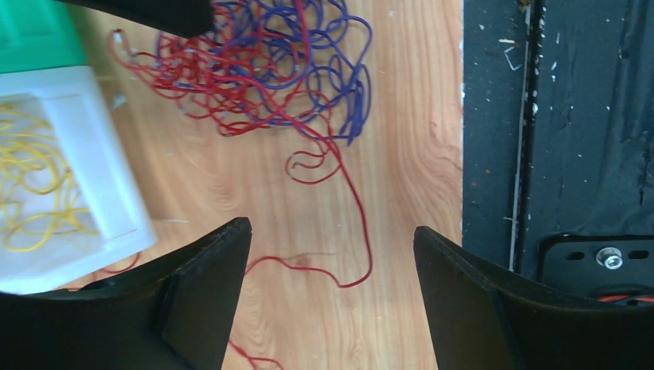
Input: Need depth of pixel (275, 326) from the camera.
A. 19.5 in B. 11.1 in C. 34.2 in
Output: B
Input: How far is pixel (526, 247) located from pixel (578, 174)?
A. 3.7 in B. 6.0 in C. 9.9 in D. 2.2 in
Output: D
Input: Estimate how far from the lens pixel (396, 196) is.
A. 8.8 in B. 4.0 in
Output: A
